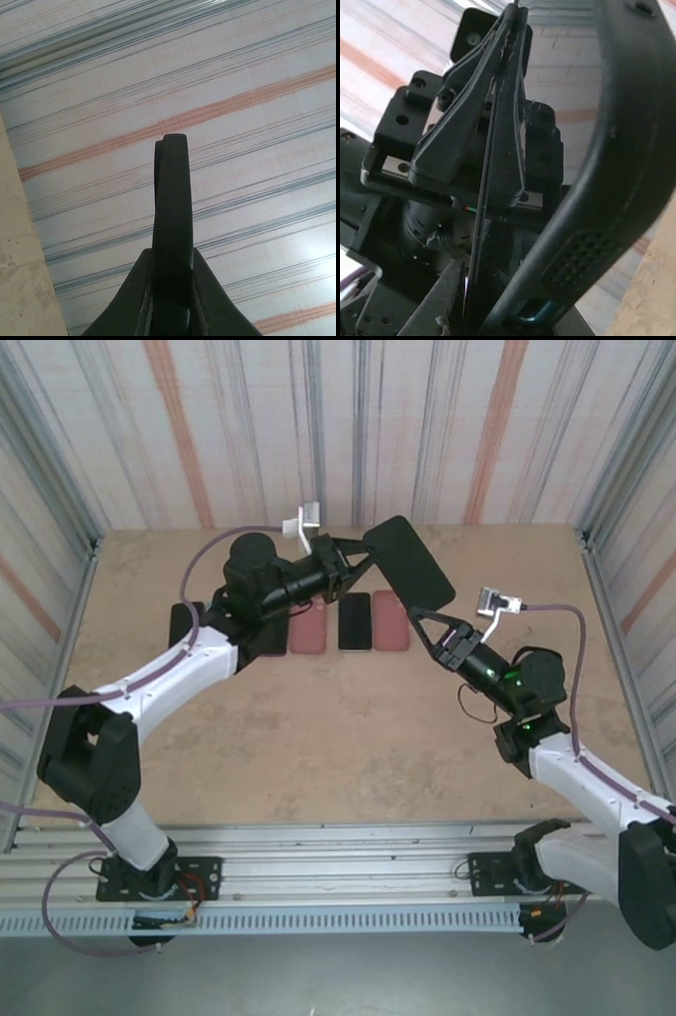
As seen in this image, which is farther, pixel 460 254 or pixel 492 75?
pixel 460 254

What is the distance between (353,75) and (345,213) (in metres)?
0.642

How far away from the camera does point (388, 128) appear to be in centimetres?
19.9

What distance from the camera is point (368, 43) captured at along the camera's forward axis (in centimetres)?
83.8

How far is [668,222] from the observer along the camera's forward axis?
773 millimetres

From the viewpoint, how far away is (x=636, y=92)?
44 millimetres

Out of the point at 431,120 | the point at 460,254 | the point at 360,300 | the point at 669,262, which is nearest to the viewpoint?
the point at 431,120

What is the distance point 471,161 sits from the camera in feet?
0.594

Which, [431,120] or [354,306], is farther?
[354,306]

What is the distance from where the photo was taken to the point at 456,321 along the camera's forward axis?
0.078 metres

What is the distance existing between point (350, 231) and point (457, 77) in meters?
0.136

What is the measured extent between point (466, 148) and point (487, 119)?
0.054 feet

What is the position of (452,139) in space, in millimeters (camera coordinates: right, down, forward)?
(-24, -12, 170)

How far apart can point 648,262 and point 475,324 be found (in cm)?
73.5

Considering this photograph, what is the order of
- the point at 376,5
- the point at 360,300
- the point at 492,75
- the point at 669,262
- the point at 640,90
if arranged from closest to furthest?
the point at 640,90, the point at 492,75, the point at 360,300, the point at 669,262, the point at 376,5

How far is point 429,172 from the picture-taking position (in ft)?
0.588

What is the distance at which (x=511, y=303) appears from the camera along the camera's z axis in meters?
0.066

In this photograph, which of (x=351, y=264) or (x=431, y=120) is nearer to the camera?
(x=431, y=120)

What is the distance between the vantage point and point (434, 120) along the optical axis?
19.1cm

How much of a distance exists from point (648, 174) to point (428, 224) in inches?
7.92

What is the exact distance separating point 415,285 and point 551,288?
235 mm

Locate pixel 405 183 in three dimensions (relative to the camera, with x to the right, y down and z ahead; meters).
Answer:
(-0.050, 0.008, 0.196)

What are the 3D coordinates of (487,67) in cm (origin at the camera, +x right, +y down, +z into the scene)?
(-0.8, -3.9, 15.4)
